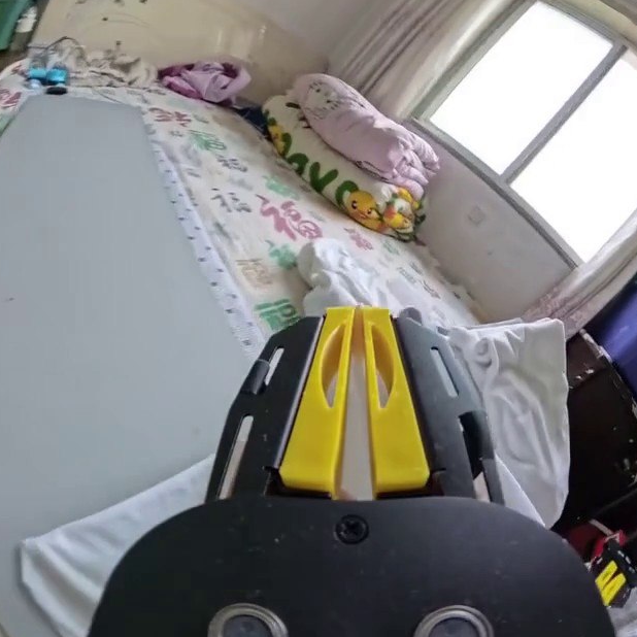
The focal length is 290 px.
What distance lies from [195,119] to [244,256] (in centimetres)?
89.0

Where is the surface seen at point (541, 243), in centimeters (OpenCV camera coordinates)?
(112.6, -37.3, 115.4)

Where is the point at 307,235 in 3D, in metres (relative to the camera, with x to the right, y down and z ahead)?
(-0.034, -0.236, 0.809)

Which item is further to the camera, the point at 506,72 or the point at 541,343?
the point at 506,72

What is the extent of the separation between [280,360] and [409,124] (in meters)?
1.904

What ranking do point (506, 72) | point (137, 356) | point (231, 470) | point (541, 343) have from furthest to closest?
1. point (506, 72)
2. point (541, 343)
3. point (137, 356)
4. point (231, 470)

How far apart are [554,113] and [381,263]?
4.986 feet

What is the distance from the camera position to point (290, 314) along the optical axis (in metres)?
0.540

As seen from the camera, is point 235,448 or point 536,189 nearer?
point 235,448

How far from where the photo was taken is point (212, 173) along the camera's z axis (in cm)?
75.5

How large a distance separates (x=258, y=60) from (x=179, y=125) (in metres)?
1.114

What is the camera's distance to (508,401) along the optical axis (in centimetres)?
34.2

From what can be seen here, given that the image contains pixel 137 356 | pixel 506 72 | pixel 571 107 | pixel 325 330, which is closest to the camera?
pixel 325 330

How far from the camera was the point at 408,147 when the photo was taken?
1.003m

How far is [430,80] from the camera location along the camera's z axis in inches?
51.10

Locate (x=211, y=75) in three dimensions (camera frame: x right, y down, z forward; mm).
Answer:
(-630, -1281, 1176)

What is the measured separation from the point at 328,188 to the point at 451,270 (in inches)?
33.13

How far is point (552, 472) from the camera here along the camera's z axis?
1.050 feet

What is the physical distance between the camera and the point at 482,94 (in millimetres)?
1300

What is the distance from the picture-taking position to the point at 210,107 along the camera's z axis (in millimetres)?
1198

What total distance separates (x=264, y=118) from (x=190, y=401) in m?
1.552

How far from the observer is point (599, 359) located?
2.138 feet

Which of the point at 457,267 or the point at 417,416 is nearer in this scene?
the point at 417,416
